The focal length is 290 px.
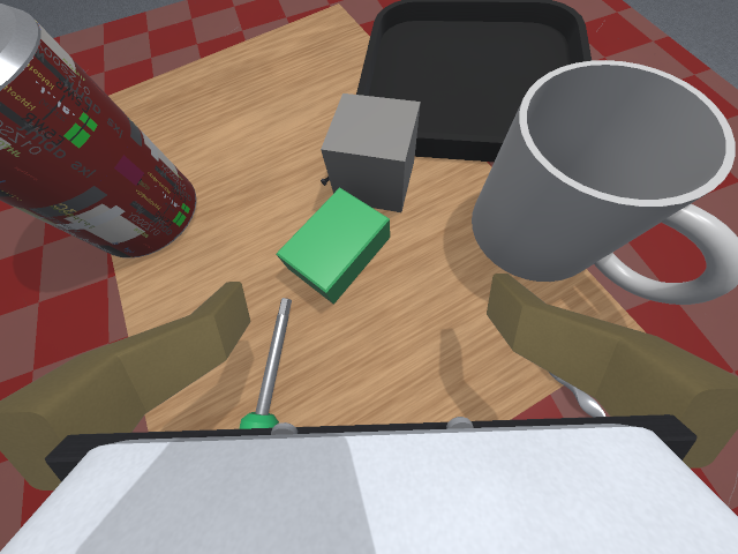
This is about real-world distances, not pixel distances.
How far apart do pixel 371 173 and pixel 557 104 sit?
10.1 centimetres

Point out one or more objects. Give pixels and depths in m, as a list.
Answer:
- block (336,244): 0.164 m
- mug (612,154): 0.159 m
- tray (468,66): 0.242 m
- can (80,151): 0.133 m

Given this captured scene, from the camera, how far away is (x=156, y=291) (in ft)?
0.620

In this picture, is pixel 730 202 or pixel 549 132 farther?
pixel 730 202

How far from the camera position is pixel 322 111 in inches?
9.42

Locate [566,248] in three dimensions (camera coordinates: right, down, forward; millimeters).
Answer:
(93, -13, 136)

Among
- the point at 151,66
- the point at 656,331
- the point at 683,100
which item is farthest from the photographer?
the point at 151,66

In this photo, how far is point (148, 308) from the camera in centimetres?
18.5

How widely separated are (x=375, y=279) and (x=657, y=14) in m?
2.387

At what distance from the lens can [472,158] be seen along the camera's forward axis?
0.208 m

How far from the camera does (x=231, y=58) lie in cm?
27.3

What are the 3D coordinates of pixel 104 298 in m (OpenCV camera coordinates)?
(-0.175, 0.014, 0.191)

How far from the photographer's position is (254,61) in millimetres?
269

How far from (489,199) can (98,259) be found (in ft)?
0.854

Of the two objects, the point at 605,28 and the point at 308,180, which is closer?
the point at 308,180

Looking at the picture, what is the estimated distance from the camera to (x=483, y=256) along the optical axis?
0.598 feet

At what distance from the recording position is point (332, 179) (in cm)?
18.3

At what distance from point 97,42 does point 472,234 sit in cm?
42.5
